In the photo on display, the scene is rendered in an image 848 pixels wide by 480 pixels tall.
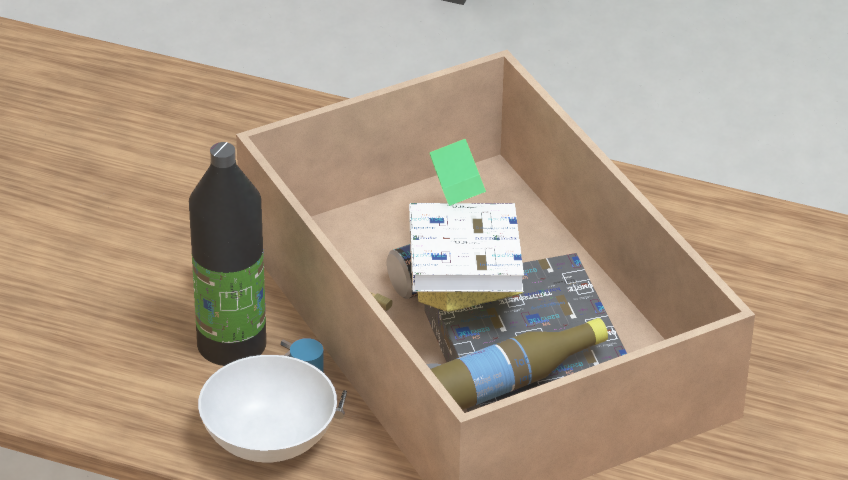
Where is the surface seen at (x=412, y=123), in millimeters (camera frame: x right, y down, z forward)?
(-15, -155, 3645)

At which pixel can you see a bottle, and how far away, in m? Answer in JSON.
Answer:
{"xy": [514, 362], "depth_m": 3.284}

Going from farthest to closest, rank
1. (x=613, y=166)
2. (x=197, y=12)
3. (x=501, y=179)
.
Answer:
(x=197, y=12), (x=501, y=179), (x=613, y=166)

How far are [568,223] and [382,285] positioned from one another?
27.1cm

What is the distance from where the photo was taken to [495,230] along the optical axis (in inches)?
135.27

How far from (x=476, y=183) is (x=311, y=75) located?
1996mm

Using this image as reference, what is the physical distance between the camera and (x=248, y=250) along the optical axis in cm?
332.5

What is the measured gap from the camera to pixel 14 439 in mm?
3343

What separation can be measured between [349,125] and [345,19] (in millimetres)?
2022

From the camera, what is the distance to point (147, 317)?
3.503 meters

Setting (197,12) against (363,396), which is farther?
(197,12)

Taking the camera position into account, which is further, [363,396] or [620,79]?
[620,79]

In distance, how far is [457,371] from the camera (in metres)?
3.265

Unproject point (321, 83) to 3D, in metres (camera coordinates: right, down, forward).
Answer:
(-0.203, -0.310, 5.424)

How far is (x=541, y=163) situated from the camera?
3.650 metres

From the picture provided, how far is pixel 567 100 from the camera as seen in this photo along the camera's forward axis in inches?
212.19

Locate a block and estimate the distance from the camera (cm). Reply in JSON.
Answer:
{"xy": [457, 172], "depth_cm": 350.0}

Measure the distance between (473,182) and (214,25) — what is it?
2.173 meters

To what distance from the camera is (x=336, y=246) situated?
11.842 ft
